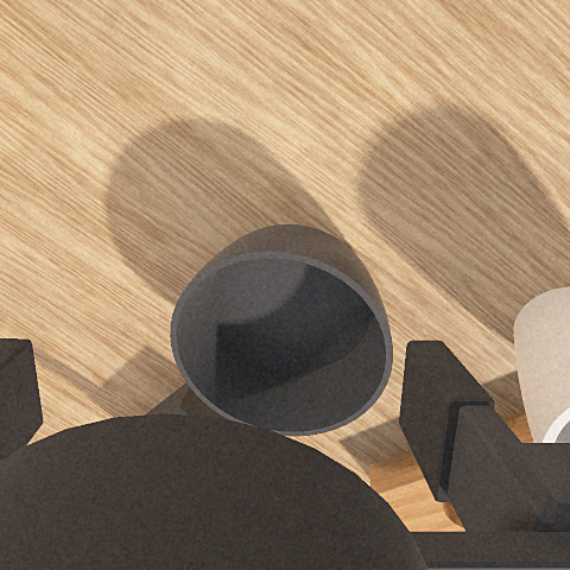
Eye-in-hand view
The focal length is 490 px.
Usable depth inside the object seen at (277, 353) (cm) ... 3.9
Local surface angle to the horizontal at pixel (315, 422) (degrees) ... 87
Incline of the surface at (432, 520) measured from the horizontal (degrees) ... 0
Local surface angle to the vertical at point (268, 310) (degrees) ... 90
